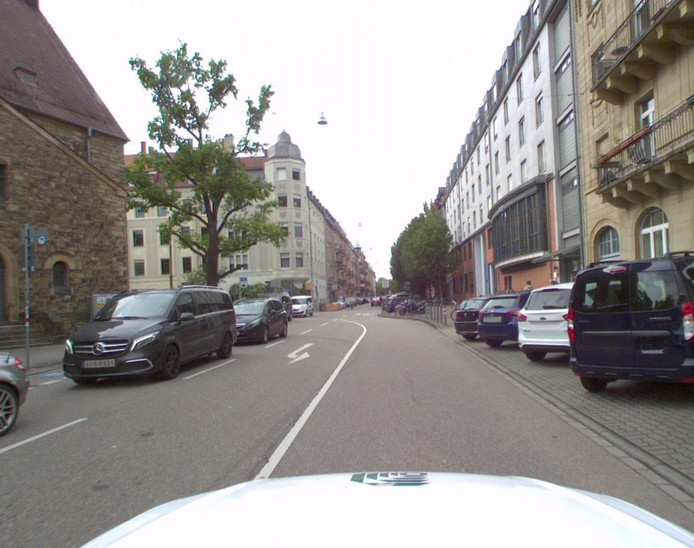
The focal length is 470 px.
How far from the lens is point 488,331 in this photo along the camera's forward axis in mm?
11687

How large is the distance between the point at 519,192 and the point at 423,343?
16.9 meters

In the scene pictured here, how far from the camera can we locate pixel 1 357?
6.14 meters

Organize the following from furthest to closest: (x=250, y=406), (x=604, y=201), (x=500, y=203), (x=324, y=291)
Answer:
(x=324, y=291), (x=500, y=203), (x=604, y=201), (x=250, y=406)

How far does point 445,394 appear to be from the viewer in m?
6.89

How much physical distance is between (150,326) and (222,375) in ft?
5.35

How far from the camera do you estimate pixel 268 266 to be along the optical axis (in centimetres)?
5865

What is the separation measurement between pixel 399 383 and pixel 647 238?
41.1ft

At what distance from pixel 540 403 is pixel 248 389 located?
465 cm

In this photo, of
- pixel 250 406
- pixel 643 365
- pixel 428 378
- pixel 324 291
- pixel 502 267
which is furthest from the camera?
pixel 324 291

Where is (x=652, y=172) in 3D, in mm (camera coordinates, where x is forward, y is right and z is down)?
(12965, 8820, -2870)

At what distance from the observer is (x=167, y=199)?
42401 mm

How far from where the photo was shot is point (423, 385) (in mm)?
7645

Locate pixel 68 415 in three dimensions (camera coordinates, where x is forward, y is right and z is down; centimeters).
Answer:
(655, -369, 189)

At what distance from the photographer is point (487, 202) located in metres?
41.6

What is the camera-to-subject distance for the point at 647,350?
17.4ft

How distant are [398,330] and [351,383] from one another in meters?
13.4

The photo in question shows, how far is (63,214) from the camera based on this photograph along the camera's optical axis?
21473 mm

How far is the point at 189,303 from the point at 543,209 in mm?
21027

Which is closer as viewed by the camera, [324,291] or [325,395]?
[325,395]

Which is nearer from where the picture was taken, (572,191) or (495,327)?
(495,327)

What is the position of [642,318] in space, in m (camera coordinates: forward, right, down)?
(5.33, 3.55, 0.52)

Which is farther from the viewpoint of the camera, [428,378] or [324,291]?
[324,291]
